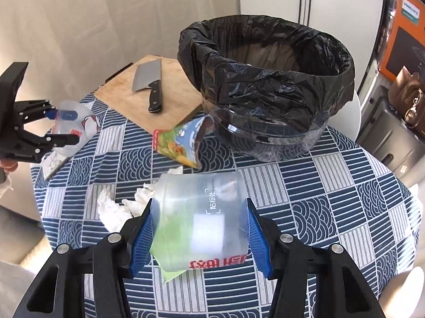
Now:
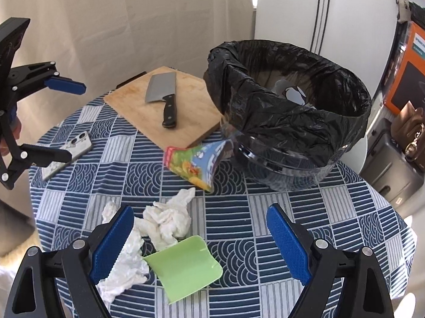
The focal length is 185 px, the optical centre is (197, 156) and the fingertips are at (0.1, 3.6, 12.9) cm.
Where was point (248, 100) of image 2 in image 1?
[215, 73]
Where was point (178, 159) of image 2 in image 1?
[163, 141]
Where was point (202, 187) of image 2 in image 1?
[190, 165]
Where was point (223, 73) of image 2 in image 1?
[191, 52]
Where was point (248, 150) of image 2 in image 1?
[228, 123]
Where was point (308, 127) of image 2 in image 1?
[278, 91]
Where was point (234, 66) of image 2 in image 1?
[201, 43]
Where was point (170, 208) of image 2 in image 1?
[158, 187]
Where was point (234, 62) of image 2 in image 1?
[202, 39]
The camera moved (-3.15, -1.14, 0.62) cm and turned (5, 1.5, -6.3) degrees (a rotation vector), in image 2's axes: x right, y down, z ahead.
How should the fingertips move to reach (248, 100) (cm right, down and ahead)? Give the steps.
Same point in image 1: (215, 73)
Lens distortion: small
With the camera's turn undone = (215, 73) rotated by (-5, -1.5, 6.3) degrees = (217, 94)
Shift in x = 217 − 248 = -31 px
Pixels from centre = 217 − 197 = 20 px
Depth = (focal length × move right − pixels from centre × move ahead) / shift = (185 × (-3.15) − 20 × 0.62) / (-31) = (-582.75 − 12.4) / (-31) = -595.15 / (-31) = 19.2 cm
Right of the camera ≈ 5.7 cm
Down from the camera ≈ -6.3 cm
Offset = (right, down, depth) − fingertips = (5.7, -6.3, 19.2) − (0.1, 3.6, 12.9) = (5.6, -9.9, 6.3) cm
If I closed now, would that point be between the fingertips? no
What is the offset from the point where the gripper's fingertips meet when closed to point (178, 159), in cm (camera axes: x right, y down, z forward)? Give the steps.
Same point in image 1: (163, 141)
Lens distortion: small
With the camera's turn undone = (163, 141) rotated by (-5, -1.5, 6.3) degrees = (159, 153)
Shift in x = 159 − 178 = -19 px
Pixels from centre = 159 − 197 = -38 px
Depth = (focal length × move right − pixels from centre × move ahead) / shift = (185 × (-3.15) − (-38) × 0.62) / (-19) = (-582.75 − (-23.56)) / (-19) = -559.19 / (-19) = 29.4 cm
Right of the camera = (x − centre x) × depth / focal length = (178 − 197) × 29.4 / 185 = -3.0 cm
Down from the camera = (y − centre y) × depth / focal length = (159 − 156) × 29.4 / 185 = 0.5 cm
Offset = (right, down, depth) − fingertips = (-3.0, 0.5, 29.4) − (0.1, 3.6, 12.9) = (-3.1, -3.1, 16.5) cm
If I closed now, would that point be between the fingertips? no
